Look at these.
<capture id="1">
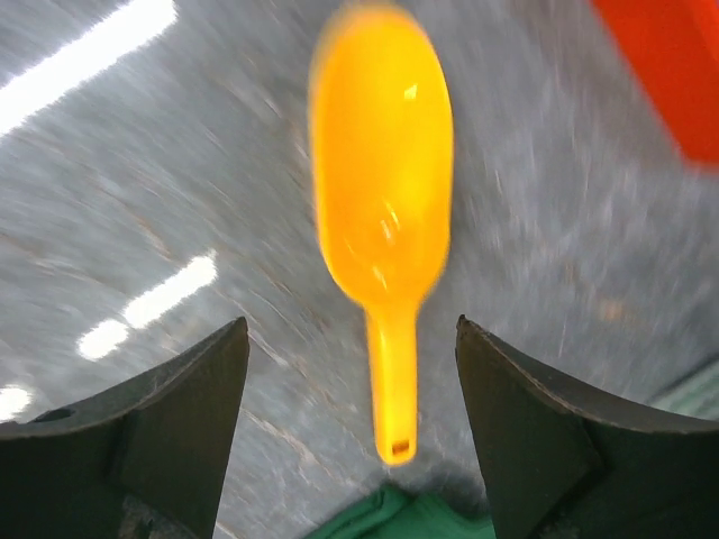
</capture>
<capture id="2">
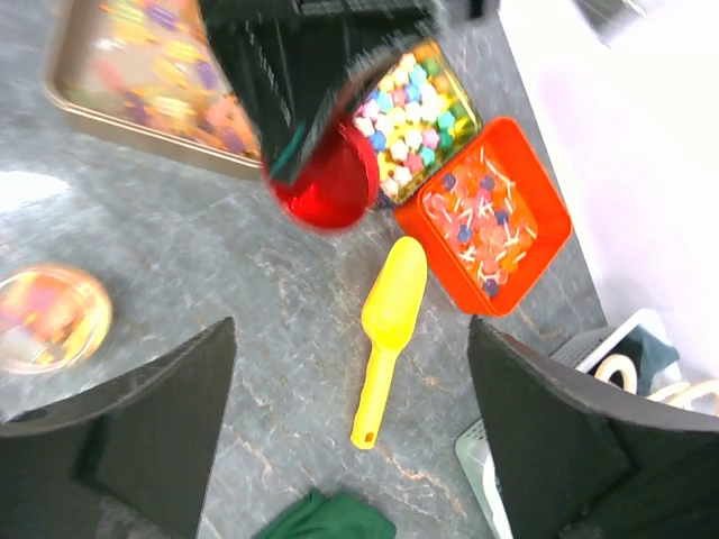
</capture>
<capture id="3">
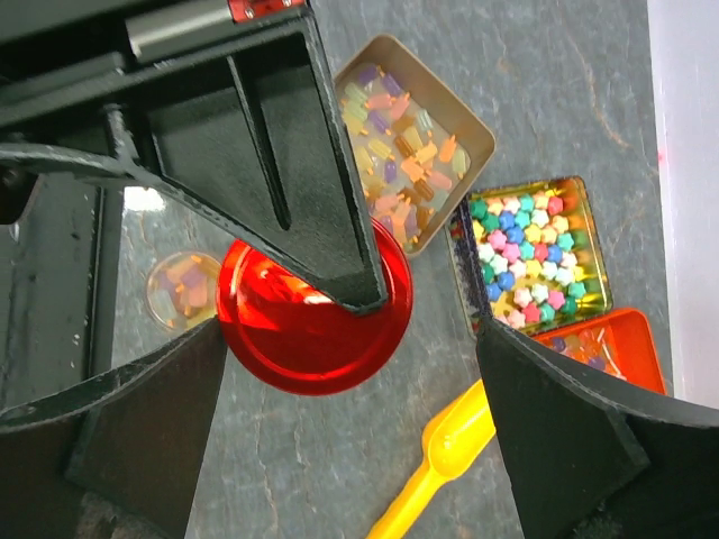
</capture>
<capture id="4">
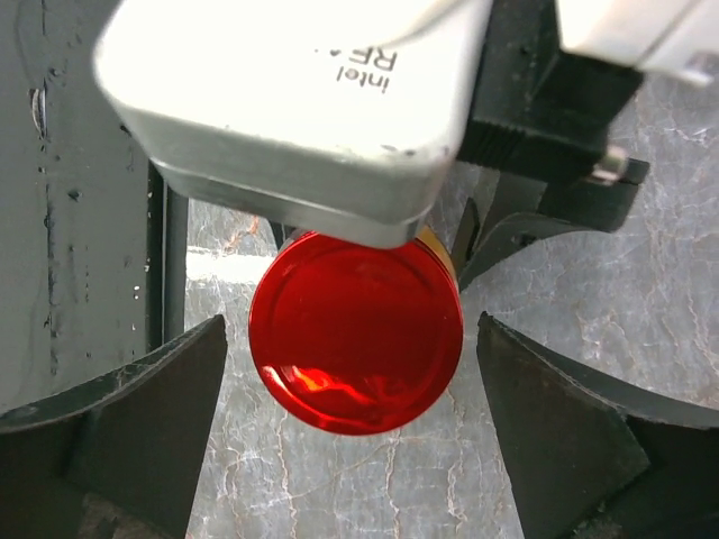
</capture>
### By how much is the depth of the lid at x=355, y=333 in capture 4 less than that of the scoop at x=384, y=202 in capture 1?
2.8 inches

